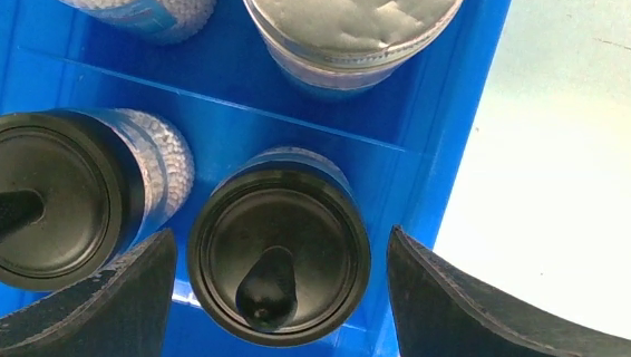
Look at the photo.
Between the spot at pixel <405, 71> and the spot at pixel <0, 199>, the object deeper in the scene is the spot at pixel <405, 71>.
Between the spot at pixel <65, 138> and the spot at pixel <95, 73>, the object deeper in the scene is the spot at pixel <95, 73>.
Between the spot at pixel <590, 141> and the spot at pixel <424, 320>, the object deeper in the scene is the spot at pixel <590, 141>.
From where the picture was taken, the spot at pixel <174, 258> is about 14.2 centimeters away.
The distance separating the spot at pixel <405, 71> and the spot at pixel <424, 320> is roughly 17.1 centimeters.
